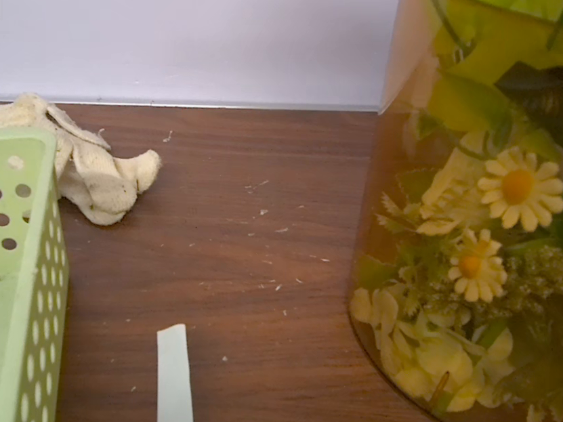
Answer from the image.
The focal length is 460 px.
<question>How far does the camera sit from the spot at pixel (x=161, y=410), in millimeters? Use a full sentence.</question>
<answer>The camera is separated from the spot at pixel (x=161, y=410) by 191 mm.</answer>
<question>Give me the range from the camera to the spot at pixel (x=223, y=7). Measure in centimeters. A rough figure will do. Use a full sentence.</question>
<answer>From the lens, the spot at pixel (x=223, y=7) is about 42 cm away.</answer>
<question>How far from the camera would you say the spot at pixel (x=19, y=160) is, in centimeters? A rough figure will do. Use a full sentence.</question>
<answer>The z-distance from the camera to the spot at pixel (x=19, y=160) is 22 cm.</answer>
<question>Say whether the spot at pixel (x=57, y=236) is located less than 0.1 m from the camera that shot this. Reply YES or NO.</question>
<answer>NO</answer>
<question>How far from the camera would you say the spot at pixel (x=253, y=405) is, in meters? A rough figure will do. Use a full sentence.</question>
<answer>Seen from the camera, the spot at pixel (x=253, y=405) lies at a depth of 0.22 m.</answer>
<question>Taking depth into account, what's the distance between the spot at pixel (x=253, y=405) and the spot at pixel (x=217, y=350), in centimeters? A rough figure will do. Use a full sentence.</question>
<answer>From the spot at pixel (x=253, y=405) to the spot at pixel (x=217, y=350) it is 3 cm.</answer>
